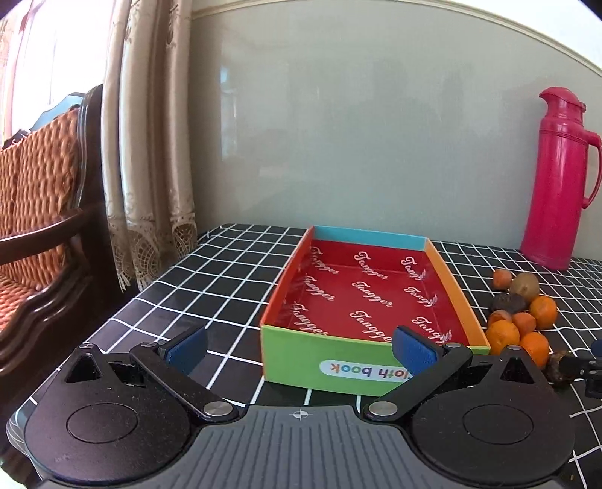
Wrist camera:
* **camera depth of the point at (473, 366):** 3.0 in.
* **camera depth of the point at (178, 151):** 20.9 in.
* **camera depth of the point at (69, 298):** 19.6 in.
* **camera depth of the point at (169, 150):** 20.7 in.
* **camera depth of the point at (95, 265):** 22.1 in.
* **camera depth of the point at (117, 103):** 16.7 in.
